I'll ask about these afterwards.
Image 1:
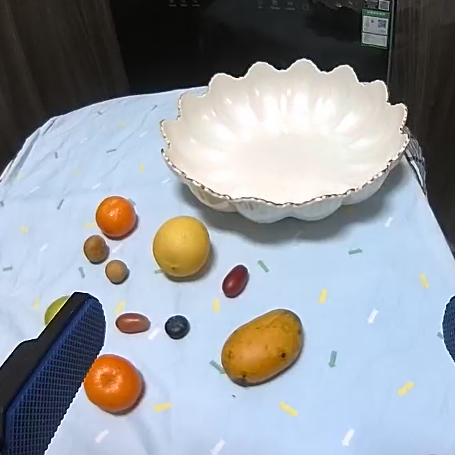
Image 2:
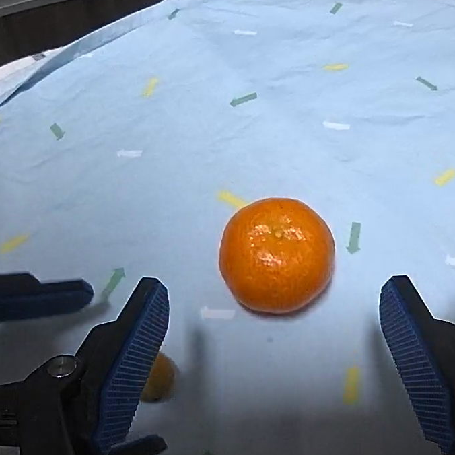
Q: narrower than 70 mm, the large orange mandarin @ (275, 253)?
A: Yes
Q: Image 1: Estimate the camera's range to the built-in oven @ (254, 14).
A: 694 mm
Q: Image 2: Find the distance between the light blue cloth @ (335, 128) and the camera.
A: 219 mm
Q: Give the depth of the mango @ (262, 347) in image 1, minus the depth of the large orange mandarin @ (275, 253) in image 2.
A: 146 mm
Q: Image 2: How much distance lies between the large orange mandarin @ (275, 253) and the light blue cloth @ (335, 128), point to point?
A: 96 mm
